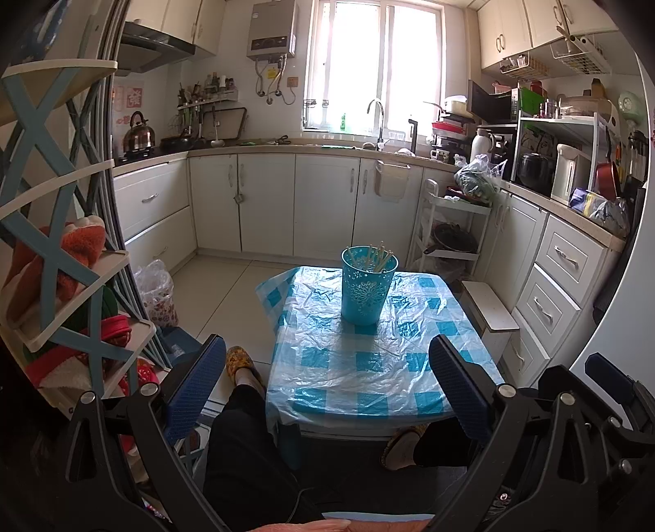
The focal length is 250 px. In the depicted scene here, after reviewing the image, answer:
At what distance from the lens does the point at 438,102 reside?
1576 millimetres

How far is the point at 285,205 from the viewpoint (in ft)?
4.903

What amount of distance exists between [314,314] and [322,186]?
3.268 feet

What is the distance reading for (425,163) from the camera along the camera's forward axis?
4.241 ft

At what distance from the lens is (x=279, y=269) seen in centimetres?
164.7

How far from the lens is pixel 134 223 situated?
995 millimetres

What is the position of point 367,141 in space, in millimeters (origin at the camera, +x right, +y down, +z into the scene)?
(322, -964, 1761)

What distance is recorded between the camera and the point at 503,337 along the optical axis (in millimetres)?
861

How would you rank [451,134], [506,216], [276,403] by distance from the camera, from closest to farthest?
[276,403]
[506,216]
[451,134]

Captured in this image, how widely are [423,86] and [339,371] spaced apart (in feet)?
6.906

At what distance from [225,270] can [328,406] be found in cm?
138.5

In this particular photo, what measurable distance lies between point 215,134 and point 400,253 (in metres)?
1.648

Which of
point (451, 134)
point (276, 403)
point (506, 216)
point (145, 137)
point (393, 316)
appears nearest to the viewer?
point (276, 403)

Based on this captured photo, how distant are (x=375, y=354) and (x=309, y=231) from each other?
1148 mm

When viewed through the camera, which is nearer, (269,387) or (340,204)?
(269,387)

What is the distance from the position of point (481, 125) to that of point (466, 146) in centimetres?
21.8

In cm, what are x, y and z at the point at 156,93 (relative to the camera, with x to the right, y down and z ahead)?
(-138.6, -141.3, 133.1)

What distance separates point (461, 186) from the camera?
113.5 cm

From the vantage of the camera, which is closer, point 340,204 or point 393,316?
point 393,316

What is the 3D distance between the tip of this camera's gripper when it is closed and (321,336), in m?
0.441

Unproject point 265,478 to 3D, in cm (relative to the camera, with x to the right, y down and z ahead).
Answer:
(-9.1, 31.7, 27.0)

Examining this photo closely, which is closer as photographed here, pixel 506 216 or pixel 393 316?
pixel 393 316

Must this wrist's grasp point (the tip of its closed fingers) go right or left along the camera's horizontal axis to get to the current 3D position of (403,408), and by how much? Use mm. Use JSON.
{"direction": "right", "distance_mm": 140}

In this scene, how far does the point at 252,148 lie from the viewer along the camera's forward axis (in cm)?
133.6

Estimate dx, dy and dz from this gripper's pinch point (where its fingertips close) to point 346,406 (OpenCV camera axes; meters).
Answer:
(0.037, 0.209, 0.262)

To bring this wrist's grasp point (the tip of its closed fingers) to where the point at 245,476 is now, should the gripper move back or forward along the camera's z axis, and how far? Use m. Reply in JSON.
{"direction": "forward", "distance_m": 0.130}

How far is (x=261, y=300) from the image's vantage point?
874mm
